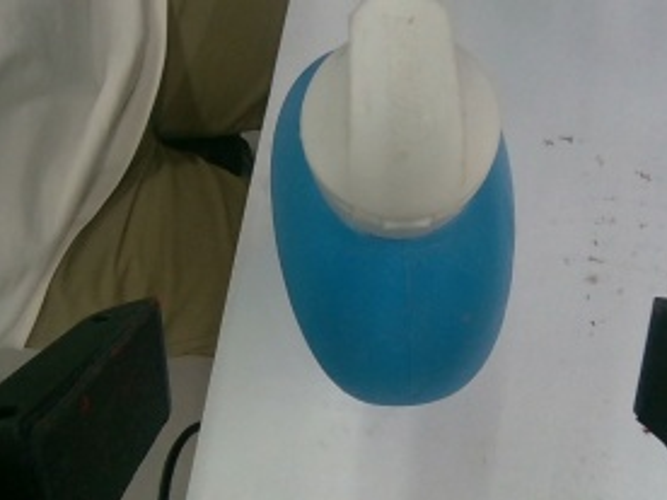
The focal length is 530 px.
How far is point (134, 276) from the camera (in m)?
0.381
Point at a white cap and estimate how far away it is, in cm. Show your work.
Position in the image: (399, 107)
Edge pixels: (348, 43), (453, 214)
Size in the image = √((453 - 348)² + (214 - 43)²) = 201 px
Actual size ≈ 3.1 cm
Distance from the camera = focal length × actual size / size in the image = 530 × 3.1 / 201 = 8.2 cm
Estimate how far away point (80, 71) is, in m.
0.346
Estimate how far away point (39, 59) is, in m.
0.320
